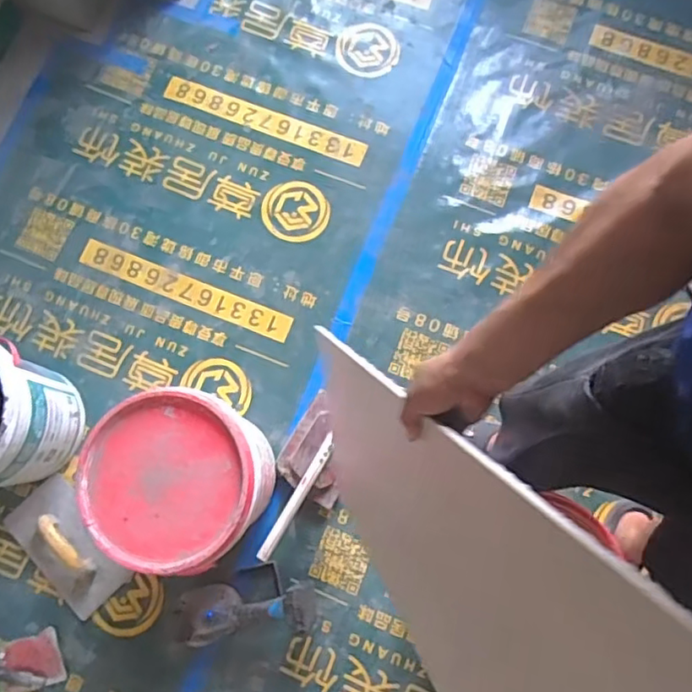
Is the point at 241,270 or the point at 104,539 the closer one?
the point at 104,539

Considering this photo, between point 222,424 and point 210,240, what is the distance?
58.9 centimetres

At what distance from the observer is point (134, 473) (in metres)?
1.027

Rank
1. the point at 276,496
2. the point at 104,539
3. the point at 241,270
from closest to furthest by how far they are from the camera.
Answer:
1. the point at 104,539
2. the point at 276,496
3. the point at 241,270

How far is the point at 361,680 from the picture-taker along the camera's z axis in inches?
49.95

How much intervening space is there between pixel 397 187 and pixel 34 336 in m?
0.963

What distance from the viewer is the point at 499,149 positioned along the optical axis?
1.521m

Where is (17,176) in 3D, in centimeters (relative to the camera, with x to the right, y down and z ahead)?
(-83.4, -43.1, 145.4)

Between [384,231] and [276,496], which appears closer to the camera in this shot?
[276,496]

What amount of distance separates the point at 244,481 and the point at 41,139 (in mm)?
1080

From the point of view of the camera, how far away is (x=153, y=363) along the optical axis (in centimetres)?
138.2

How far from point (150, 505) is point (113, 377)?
46.3 cm

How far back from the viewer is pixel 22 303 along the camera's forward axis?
1405mm

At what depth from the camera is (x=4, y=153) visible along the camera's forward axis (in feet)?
4.765

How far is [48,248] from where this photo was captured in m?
1.411

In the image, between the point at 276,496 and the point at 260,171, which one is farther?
the point at 260,171

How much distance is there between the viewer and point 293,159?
1486 mm

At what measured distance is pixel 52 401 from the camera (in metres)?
1.197

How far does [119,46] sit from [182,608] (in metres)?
1.375

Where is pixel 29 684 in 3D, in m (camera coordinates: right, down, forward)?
(-0.683, 0.729, 1.245)

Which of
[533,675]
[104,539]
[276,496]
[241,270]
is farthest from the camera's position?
[241,270]

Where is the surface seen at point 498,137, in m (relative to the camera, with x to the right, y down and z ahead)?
(0.387, -0.537, 1.530)

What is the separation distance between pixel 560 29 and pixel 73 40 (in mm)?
1270
